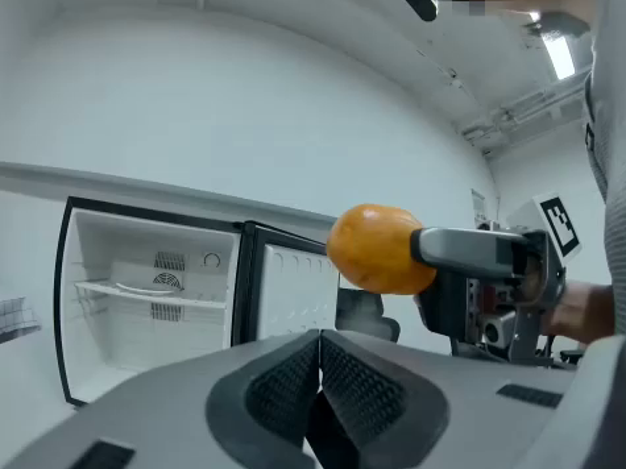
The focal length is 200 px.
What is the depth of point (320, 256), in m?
0.569
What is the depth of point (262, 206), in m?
1.025
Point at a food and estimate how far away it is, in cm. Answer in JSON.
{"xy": [370, 239], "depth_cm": 14.0}
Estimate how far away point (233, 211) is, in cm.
98.7
